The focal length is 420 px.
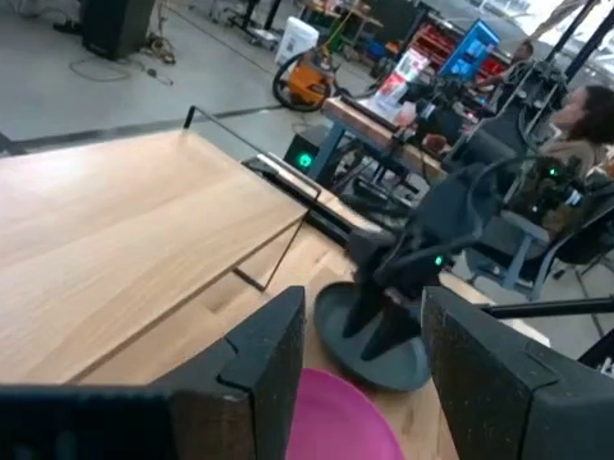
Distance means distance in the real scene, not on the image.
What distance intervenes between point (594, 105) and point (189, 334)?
183.2 cm

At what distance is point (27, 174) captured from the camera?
0.358 metres

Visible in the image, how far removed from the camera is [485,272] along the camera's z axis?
6.981 ft

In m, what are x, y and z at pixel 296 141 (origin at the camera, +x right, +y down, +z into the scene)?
(-0.059, -0.513, 2.407)

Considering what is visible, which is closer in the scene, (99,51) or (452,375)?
(452,375)

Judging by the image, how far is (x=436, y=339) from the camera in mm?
91

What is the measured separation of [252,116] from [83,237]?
138.37 inches

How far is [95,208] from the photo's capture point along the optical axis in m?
0.359

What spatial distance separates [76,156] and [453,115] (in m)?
1.697

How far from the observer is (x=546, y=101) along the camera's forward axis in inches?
19.65

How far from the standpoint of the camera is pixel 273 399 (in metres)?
0.068

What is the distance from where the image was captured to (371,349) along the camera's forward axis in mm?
453

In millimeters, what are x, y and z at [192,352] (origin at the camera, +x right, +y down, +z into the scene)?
(-129, 138, 474)

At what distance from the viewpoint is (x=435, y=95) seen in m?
1.832

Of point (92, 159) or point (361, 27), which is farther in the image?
point (361, 27)

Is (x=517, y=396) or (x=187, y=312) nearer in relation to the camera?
(x=517, y=396)

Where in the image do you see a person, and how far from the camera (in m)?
(586,122), 1.628 m

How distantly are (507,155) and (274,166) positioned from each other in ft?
1.911
